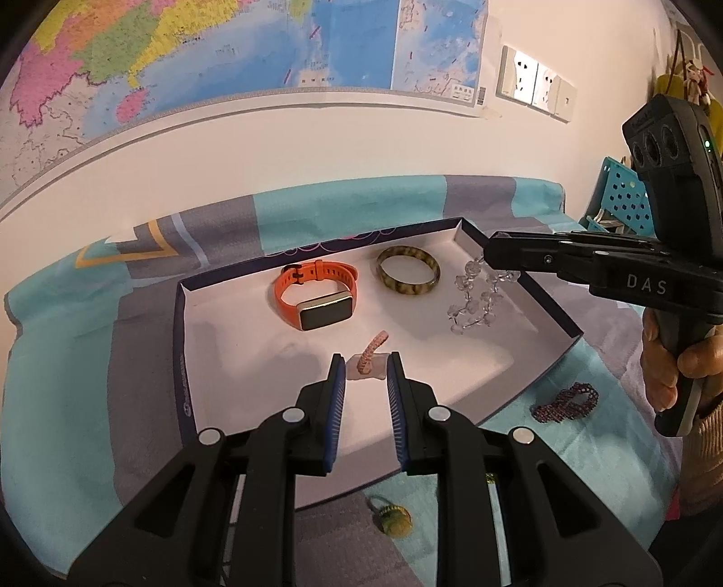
* **the point at (x=284, y=164) z distance from camera (millimetres):** 270
* **the white tray at (x=475, y=379) camera range (millimetres):** 188
* **the point at (x=284, y=164) distance from the white tray at (x=475, y=379) (millimetres):** 277
* **nearer the camera, the small yellow-green charm at (x=393, y=519) or the point at (x=239, y=189):** small yellow-green charm at (x=393, y=519)
* **measured distance the point at (x=390, y=196) to the point at (x=309, y=353) (millimetres):** 225
